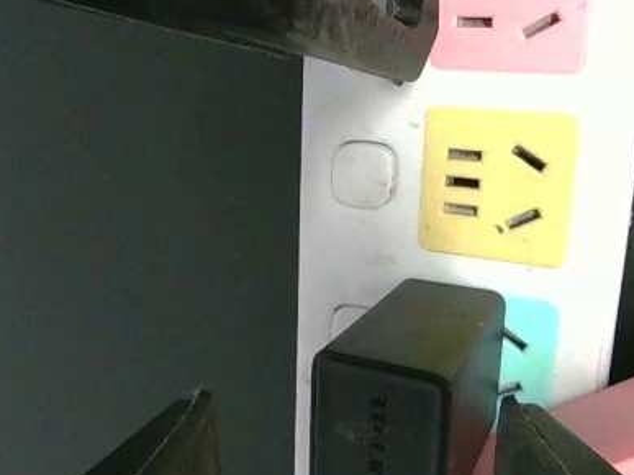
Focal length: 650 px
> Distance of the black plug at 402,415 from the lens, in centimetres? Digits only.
10.9
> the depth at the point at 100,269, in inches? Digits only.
9.4
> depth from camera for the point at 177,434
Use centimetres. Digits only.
8.4
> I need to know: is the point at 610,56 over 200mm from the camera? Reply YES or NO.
NO
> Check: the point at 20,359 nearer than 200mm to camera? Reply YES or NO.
NO
